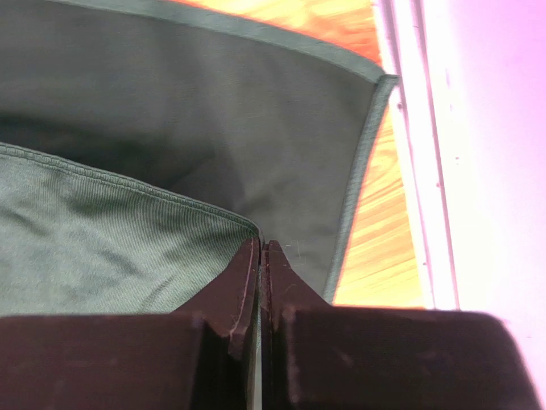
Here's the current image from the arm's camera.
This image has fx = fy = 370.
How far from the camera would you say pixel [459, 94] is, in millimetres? approximately 210 mm
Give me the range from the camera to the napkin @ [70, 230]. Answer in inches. approximately 7.0 in
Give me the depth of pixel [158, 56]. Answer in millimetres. approximately 166 mm
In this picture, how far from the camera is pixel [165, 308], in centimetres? approximately 19.8 cm
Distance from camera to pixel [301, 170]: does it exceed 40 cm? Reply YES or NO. NO
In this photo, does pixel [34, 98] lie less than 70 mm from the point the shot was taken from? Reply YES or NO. NO
